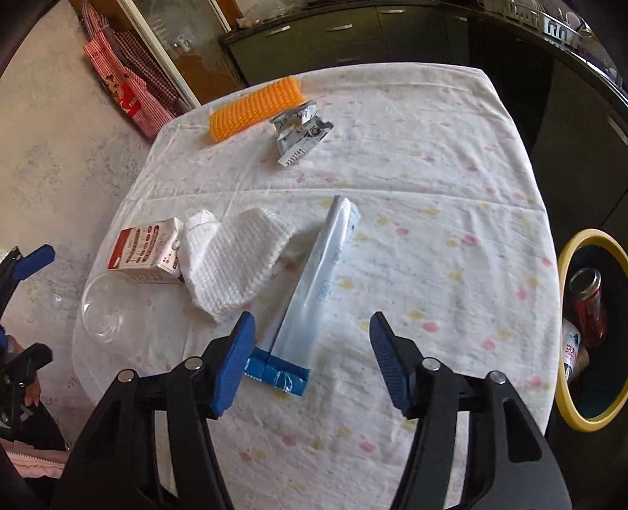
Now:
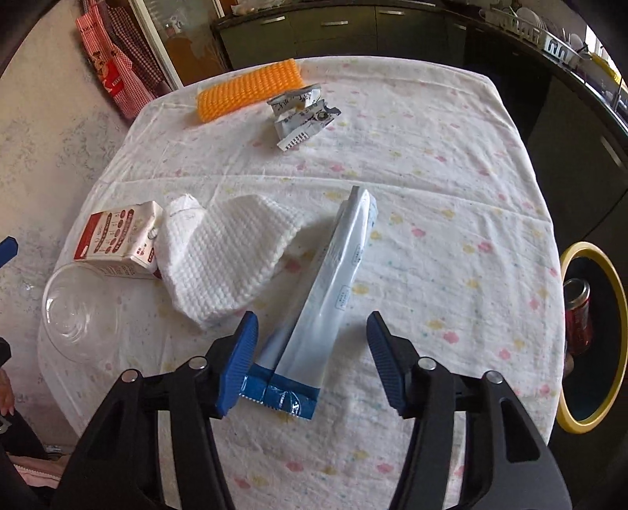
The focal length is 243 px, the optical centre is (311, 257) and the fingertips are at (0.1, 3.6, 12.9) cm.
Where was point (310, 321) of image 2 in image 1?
[297, 312]
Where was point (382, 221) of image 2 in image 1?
[368, 224]
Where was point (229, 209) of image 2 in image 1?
[238, 221]
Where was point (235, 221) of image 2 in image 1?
[242, 231]
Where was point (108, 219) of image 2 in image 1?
[137, 234]
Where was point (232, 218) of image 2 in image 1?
[240, 229]
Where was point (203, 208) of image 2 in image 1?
[219, 221]
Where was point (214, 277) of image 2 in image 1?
[226, 278]
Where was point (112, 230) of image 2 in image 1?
[141, 243]
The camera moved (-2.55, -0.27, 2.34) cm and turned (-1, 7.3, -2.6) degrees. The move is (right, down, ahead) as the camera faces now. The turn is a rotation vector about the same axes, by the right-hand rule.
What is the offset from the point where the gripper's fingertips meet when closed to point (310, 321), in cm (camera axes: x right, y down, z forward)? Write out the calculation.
Match in image 1: (297, 312)
Lens distortion: small
Without the rotation = (297, 312) rotated by (1, -7.3, 2.6) degrees = (263, 307)
Disparity in x = 263 - 310 = -47 px
Pixels from centre = 263 - 311 = -48 px
Depth = (focal length * move right - pixels from centre * move ahead) / disparity = (243 * (-2.55) - (-48) * 2.34) / (-47) = (-619.65 - (-112.32)) / (-47) = -507.33 / (-47) = 10.8 cm
Right of the camera = (x - centre x) * depth / focal length = (310 - 311) * 10.8 / 243 = 0.0 cm
Down from the camera = (y - centre y) * depth / focal length = (321 - 257) * 10.8 / 243 = 2.8 cm
From the fingertips = (right, down, depth) - fingertips = (0.0, 2.8, 10.8) - (0.1, 3.6, 12.9) = (-0.1, -0.8, -2.1) cm
Between the fingers? maybe
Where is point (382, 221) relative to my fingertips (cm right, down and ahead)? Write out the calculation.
Match in image 1: (368, 224)
Lens distortion: small
Without the rotation = (368, 224) rotated by (1, -7.3, 2.6) degrees = (338, 222)
Disparity in x = 338 - 382 = -44 px
Pixels from centre = 338 - 311 = 27 px
Depth = (focal length * move right - pixels from centre * move ahead) / disparity = (243 * (-2.55) - 27 * 2.34) / (-44) = (-619.65 - 63.18) / (-44) = -682.83 / (-44) = 15.5 cm
Right of the camera ≈ 4.7 cm
Down from the camera ≈ -2.4 cm
From the fingertips = (right, down, depth) - fingertips = (4.7, -2.4, 15.5) - (0.1, 3.6, 12.9) = (4.6, -6.0, 2.6) cm
Between the fingers? no
